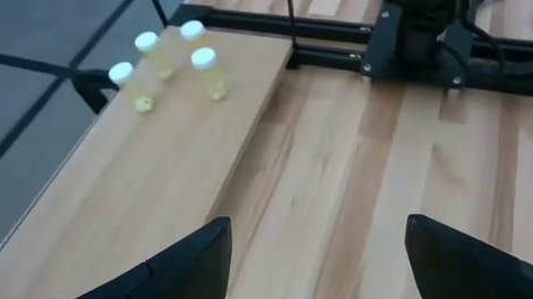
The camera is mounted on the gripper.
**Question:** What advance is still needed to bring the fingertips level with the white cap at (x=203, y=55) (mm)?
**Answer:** Roughly 308 millimeters.

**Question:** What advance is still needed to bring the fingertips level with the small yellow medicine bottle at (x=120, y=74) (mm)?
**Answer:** Roughly 306 millimeters.

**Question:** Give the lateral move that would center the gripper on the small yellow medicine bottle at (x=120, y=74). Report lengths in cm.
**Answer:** It's 19.0 centimeters left.

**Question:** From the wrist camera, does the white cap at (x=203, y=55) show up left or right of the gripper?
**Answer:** That's left.

